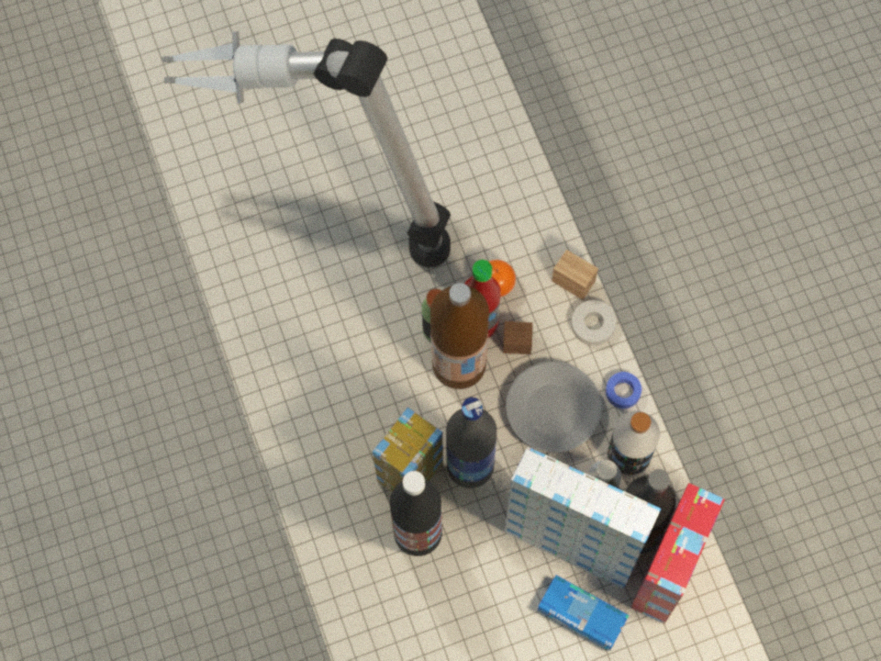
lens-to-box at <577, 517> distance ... 7.7 feet
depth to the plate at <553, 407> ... 8.9 feet
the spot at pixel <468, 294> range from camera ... 8.0 feet
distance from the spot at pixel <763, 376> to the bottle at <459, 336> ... 3.6 feet
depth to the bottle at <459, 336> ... 8.2 feet
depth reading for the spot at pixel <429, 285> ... 9.1 feet
